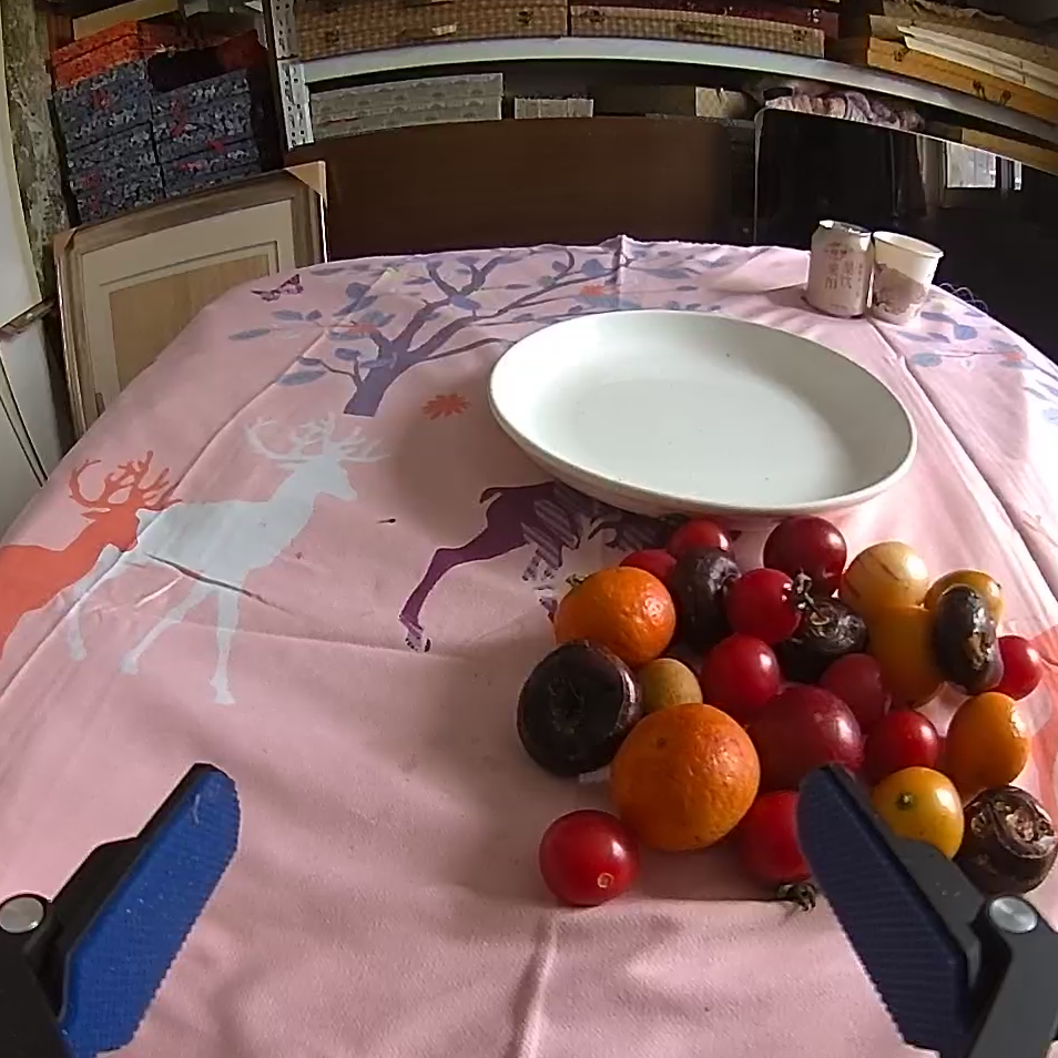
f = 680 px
Prompt: Tell me which is smaller in real life, the large orange at x=683, y=779 or the red tomato at x=587, y=858.
Response: The red tomato

Prompt: how far and which way, in camera directions (left/right, up/down, forward/back), is the large orange at x=683, y=779 from the empty white plate at x=703, y=418? I need it in inches. A rough figure will do.
Response: 3 inches to the left, 6 inches down, 9 inches back

Prompt: For the red tomato at x=587, y=858 to reach the empty white plate at x=703, y=418, which vertical direction in the image does it need to move?
Response: Up

Prompt: If the empty white plate at x=703, y=418 stays put, does the red tomato at x=587, y=858 need a nudge closer to the camera or farther from the camera to meet it?
Response: Farther

